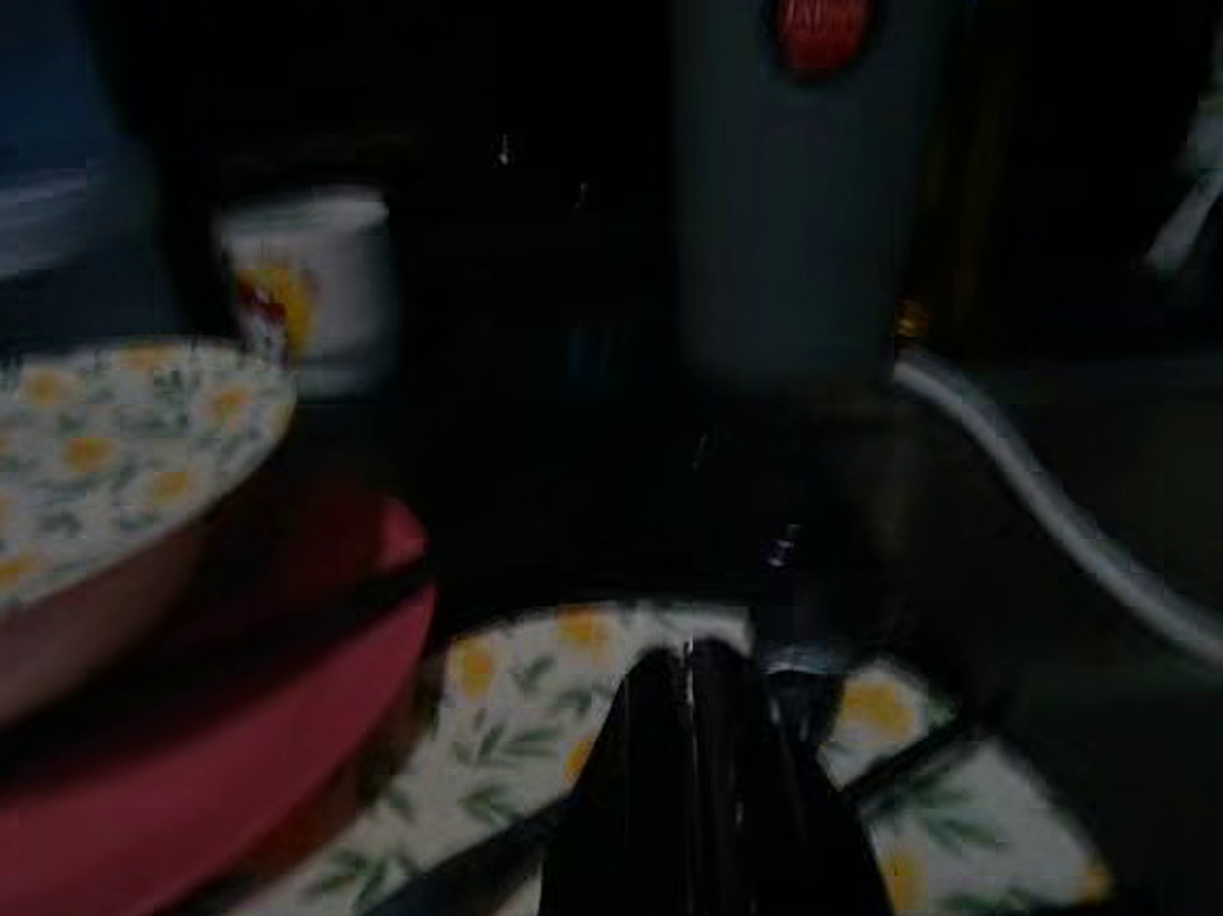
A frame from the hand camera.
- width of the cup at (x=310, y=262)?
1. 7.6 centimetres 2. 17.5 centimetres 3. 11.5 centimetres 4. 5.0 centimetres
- 1. 7.6 centimetres
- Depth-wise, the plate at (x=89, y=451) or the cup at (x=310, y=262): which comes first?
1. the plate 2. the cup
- 1. the plate
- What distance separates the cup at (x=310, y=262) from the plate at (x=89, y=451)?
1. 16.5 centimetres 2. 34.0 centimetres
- 1. 16.5 centimetres
